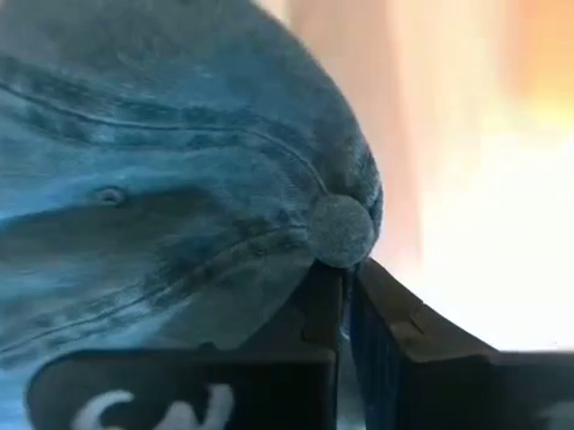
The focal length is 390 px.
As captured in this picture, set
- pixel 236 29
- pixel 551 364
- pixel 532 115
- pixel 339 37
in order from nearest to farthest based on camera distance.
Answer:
pixel 551 364, pixel 236 29, pixel 339 37, pixel 532 115

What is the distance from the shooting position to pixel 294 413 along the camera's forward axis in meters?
0.036

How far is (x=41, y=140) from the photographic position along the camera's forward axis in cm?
16.8

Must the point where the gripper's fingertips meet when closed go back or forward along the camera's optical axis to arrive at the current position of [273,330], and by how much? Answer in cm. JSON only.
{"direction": "back", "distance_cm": 4.4}

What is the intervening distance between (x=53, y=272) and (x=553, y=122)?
0.867 ft

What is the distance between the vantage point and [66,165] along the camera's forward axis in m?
0.171

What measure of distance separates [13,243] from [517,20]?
262mm

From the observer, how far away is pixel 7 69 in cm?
16.0

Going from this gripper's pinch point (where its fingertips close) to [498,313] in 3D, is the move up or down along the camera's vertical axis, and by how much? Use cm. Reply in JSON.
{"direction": "down", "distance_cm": 4.1}

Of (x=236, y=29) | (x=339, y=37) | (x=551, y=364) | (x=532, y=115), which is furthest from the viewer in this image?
(x=532, y=115)

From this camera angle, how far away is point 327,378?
1.37 inches

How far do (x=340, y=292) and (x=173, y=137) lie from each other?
0.372ft

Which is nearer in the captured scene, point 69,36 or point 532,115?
point 69,36

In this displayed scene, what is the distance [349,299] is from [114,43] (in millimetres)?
138

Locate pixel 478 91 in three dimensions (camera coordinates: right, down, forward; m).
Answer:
(0.100, -0.064, 0.195)

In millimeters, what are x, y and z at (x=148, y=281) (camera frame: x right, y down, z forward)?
(-62, 30, 178)

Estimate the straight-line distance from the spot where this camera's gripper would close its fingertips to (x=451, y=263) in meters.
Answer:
0.133

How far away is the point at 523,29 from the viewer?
0.624ft

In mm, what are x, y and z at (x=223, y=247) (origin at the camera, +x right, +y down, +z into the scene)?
(-27, 14, 165)

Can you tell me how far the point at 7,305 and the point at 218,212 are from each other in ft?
0.351

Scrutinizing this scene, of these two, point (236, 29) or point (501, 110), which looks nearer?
point (236, 29)

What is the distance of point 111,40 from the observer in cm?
15.8

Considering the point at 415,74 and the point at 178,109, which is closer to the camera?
the point at 178,109

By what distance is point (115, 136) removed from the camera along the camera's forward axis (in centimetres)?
16.7

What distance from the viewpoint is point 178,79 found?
159 mm

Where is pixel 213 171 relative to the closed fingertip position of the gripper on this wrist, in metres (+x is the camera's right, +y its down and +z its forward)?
(-0.047, -0.037, 0.057)
